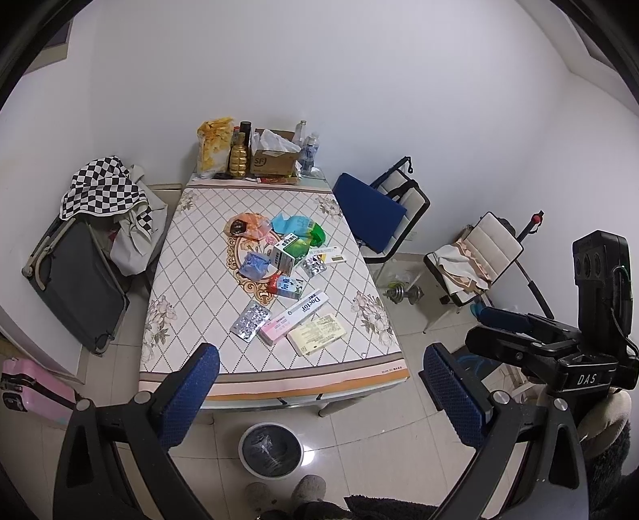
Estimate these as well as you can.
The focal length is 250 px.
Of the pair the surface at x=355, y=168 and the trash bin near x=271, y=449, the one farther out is the surface at x=355, y=168.
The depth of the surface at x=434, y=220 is 1.81 metres.
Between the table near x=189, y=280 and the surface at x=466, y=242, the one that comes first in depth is the table near x=189, y=280.
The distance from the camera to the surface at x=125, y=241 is 0.91 metres.
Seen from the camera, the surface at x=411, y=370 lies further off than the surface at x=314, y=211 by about 0.38 metres.
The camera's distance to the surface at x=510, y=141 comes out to 1.26 metres.
